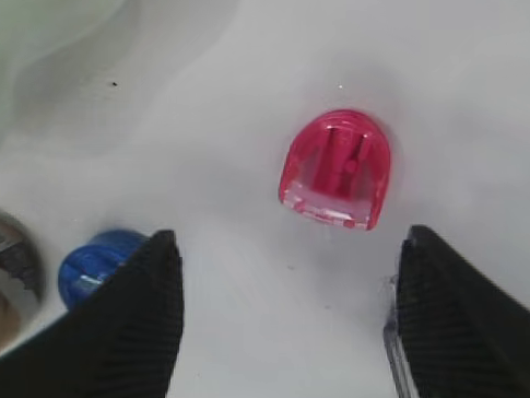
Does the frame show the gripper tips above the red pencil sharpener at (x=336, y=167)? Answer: No.
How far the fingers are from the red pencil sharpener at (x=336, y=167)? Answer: 2.6in.
